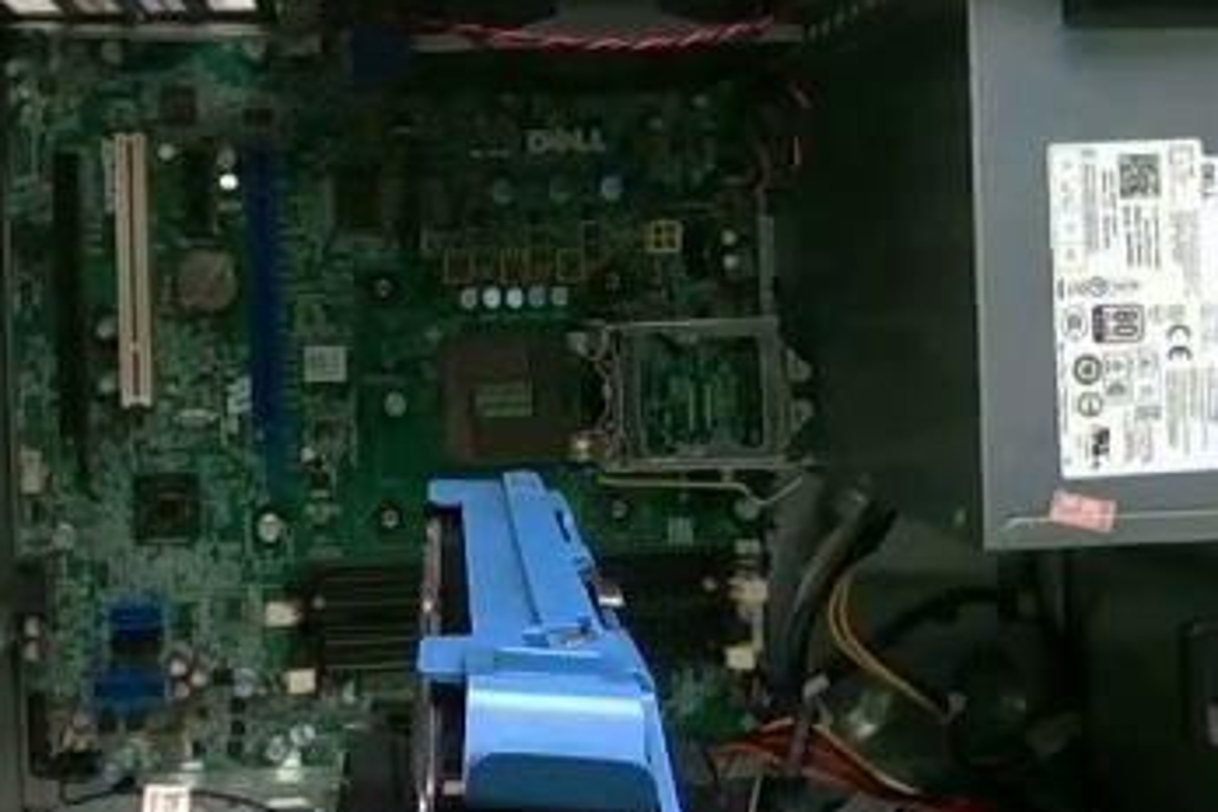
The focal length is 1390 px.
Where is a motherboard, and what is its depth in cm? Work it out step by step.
Pixel: (323, 281)
Endpoints: (14, 407), (794, 391)
Apparent size = √((794 - 14)² + (407 - 391)²) = 780 px
Real size ≈ 24.7 cm
Depth = focal length · real size / apparent size = 1390 · 24.7 / 780 = 44.0 cm
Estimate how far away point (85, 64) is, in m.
0.441
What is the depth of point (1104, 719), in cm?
45.1
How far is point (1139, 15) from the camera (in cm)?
31.9
